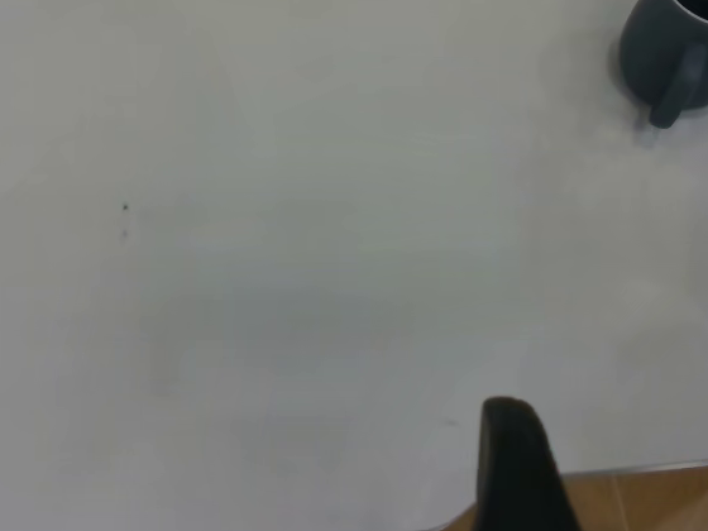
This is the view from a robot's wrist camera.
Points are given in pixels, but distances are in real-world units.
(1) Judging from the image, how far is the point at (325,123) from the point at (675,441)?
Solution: 32.1 centimetres
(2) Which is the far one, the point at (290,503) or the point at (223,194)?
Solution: the point at (223,194)
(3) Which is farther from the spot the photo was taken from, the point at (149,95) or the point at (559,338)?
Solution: the point at (149,95)
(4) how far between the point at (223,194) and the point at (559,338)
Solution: 24.9 centimetres
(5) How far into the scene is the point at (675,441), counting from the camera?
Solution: 47.1 centimetres
